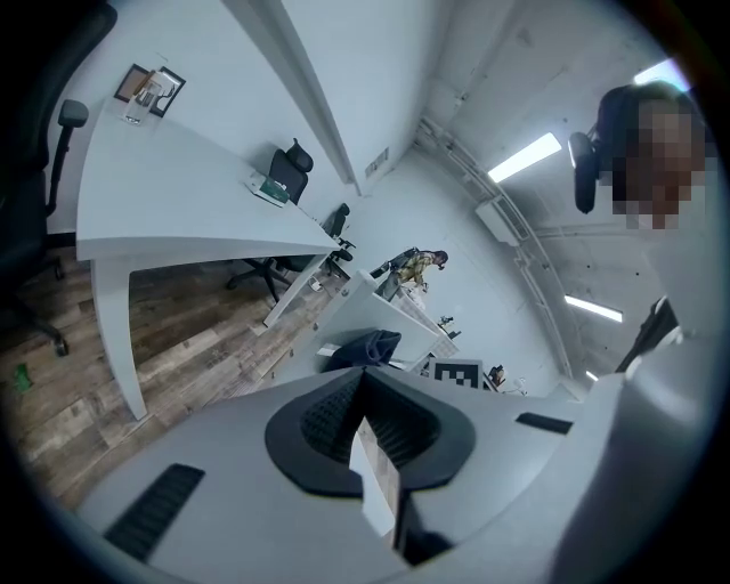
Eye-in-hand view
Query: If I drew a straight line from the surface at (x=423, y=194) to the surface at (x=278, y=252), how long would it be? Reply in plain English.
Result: It comes to 3.29 m.
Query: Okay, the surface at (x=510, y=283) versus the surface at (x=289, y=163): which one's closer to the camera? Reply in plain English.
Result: The surface at (x=289, y=163).
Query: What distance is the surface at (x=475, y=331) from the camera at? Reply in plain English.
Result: Somewhere near 3.22 m.
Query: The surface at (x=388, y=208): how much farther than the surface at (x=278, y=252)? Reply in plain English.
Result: It's 2.59 m deeper.
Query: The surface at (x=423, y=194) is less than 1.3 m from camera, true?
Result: No.
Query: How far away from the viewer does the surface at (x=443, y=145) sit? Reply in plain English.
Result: Maybe 2.15 m.
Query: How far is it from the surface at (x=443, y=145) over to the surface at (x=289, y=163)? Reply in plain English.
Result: Looks like 2.56 m.
